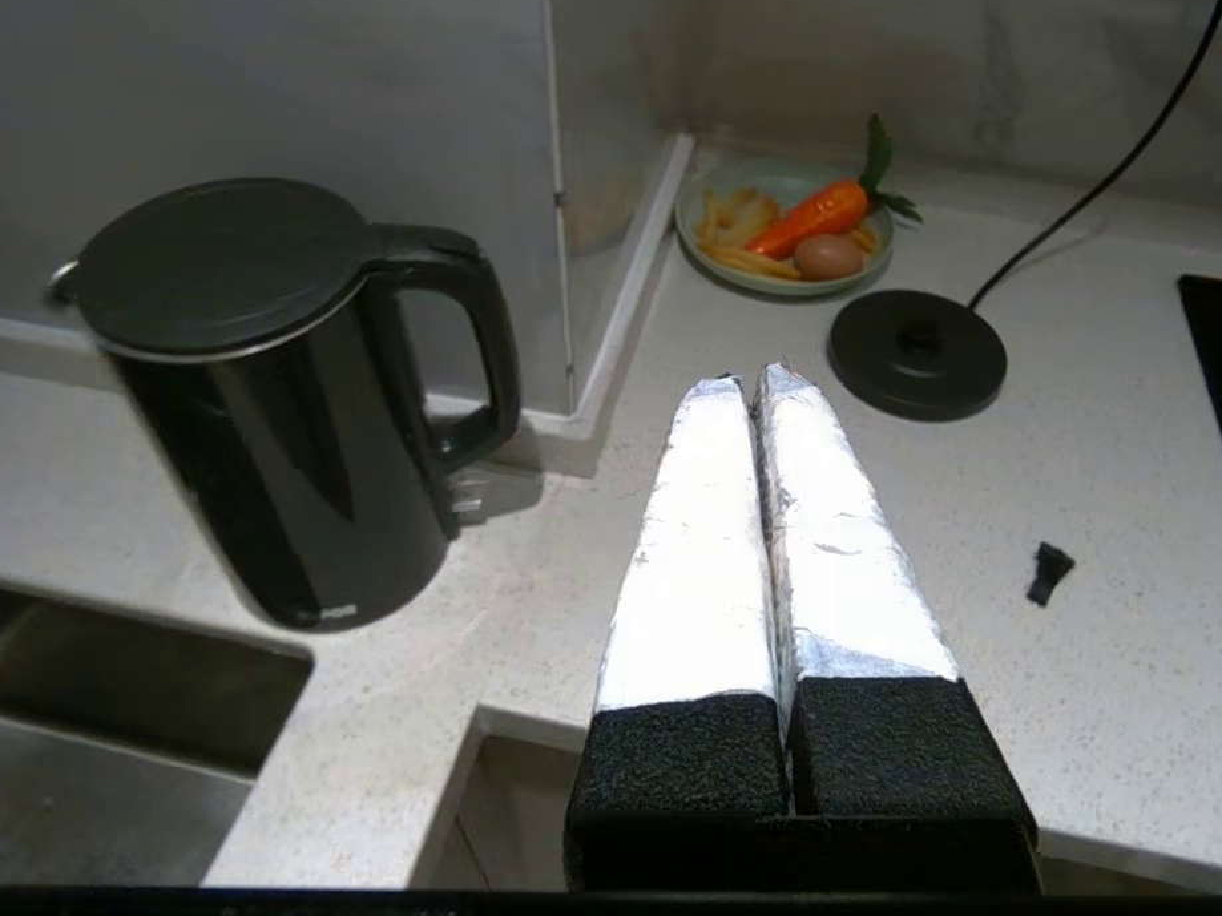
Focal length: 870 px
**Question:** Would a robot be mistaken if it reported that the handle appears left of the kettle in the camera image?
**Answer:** yes

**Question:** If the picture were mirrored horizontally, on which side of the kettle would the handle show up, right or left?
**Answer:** left

